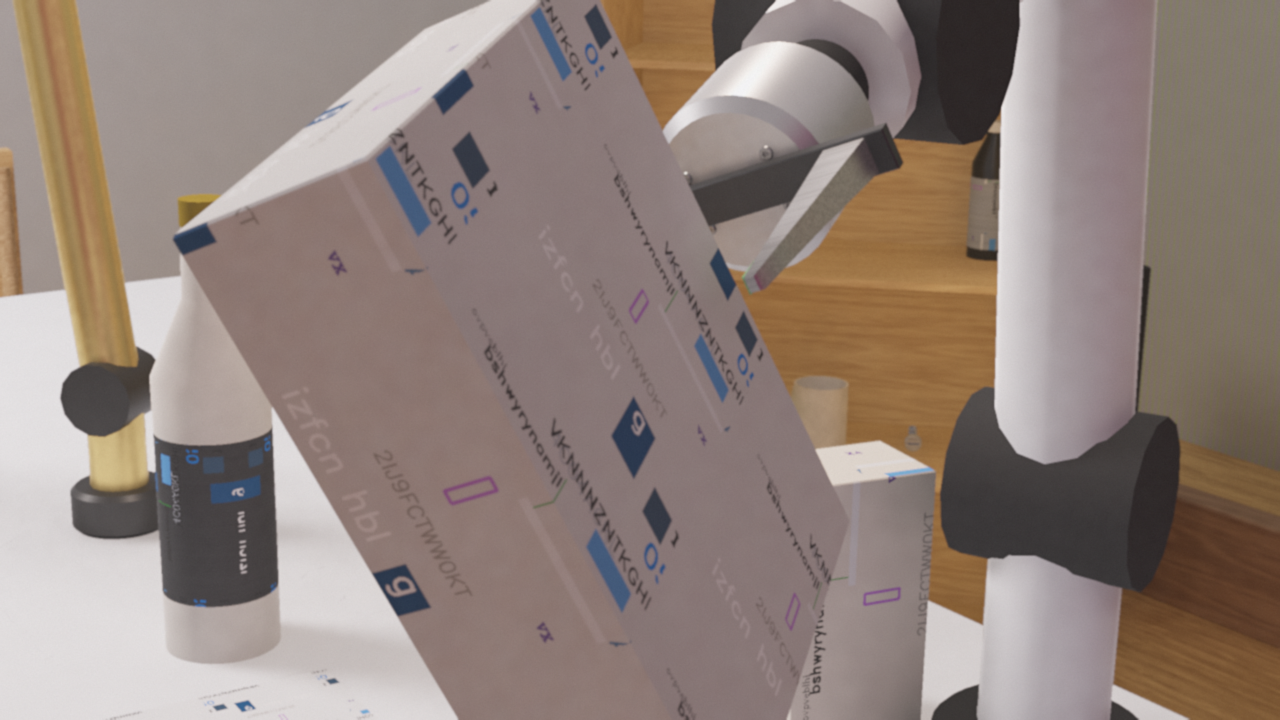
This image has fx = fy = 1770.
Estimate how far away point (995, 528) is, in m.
0.956
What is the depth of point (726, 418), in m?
0.543
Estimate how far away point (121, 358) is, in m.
1.355
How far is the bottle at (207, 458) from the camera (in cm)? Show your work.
Physical size ≈ 7.4 cm
Opposite edges: (155, 462), (273, 455)
Size in pixels = √((273 − 155)² + (462 − 455)²) = 118 px
Depth = focal length × physical size ÷ size in pixels = 1770 × 7.4 ÷ 118 = 111.0 cm
